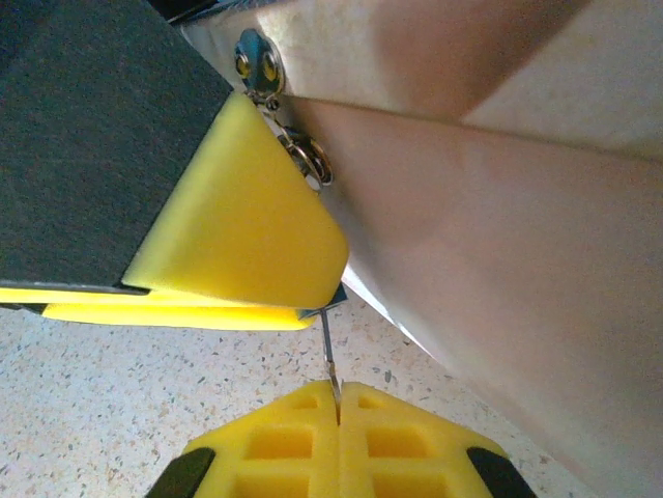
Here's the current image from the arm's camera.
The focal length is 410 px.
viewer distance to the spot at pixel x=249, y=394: 19cm
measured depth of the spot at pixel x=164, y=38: 6cm
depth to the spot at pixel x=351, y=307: 19cm
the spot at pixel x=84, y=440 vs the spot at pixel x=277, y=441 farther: the spot at pixel x=84, y=440
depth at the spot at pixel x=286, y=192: 7cm
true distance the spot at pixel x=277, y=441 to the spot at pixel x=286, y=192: 4cm
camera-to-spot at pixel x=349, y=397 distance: 8cm
